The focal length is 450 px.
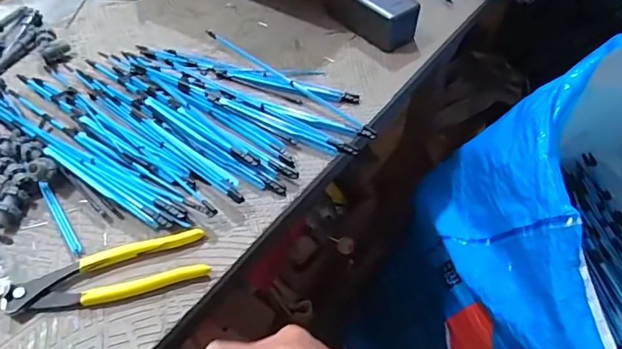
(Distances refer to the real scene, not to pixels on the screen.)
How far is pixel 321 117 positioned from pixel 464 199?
254 millimetres

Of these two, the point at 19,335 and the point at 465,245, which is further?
the point at 465,245

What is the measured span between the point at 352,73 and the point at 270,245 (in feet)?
1.546

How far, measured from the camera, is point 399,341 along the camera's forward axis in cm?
84.7

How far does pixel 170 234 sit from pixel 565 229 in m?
0.368

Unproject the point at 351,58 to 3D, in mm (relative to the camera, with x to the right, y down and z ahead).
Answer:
(49, -145, 564)

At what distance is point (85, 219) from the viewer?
41.6cm

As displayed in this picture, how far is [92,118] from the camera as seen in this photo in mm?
483

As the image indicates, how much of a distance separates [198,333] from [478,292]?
0.589m

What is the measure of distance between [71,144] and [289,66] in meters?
0.269

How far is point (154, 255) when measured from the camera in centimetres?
39.3

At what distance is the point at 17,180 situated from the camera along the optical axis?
417 mm

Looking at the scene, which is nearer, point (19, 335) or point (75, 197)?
point (19, 335)

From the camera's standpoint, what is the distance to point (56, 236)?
0.403m

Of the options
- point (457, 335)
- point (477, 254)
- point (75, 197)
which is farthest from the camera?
point (457, 335)

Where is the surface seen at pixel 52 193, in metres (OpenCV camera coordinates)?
(-0.256, 0.019, 0.430)

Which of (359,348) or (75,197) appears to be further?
(359,348)

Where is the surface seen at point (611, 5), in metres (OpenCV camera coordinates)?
(0.712, -0.402, 1.105)

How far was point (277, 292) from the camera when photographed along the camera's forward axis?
96.1 cm

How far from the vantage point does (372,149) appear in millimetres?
1235

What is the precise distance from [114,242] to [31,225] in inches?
3.49

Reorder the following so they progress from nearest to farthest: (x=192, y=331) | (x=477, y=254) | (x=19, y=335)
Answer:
(x=19, y=335), (x=477, y=254), (x=192, y=331)

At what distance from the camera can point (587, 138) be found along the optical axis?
0.745 meters
